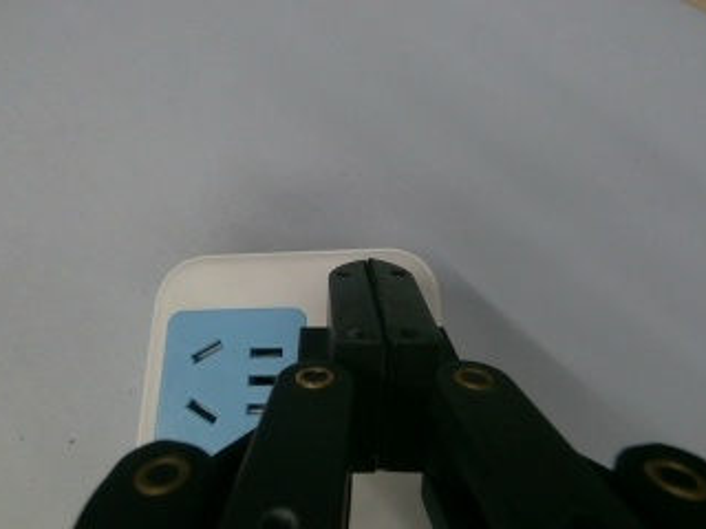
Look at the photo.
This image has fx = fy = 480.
From where the camera sits, does the spot at (371, 417) lie nearer than the spot at (23, 186)?
Yes
What's the z-distance of the spot at (193, 274) from the camera? A rough figure will do. Say it as you would aloud.
Five inches
Estimate, in the real 3D scene, the distance from the spot at (371, 417) to the spot at (587, 31). A rough figure will do. Say it as you would aloud.
Six inches
